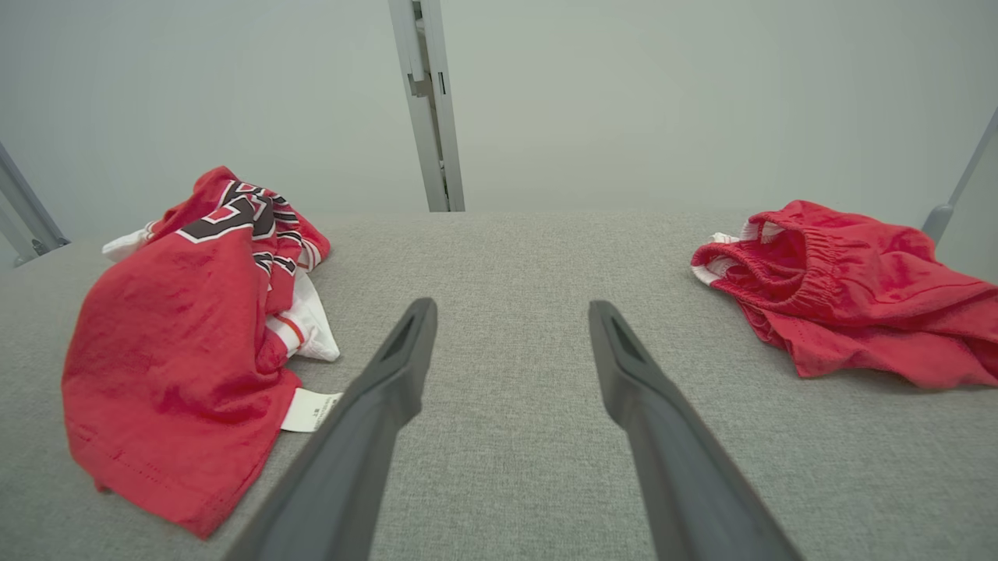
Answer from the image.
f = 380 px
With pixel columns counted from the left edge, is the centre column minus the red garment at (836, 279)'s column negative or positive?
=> negative
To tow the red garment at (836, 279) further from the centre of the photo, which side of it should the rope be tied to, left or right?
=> right
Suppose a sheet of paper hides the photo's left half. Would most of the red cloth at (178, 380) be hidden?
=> yes
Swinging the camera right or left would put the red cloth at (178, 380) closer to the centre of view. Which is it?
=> left
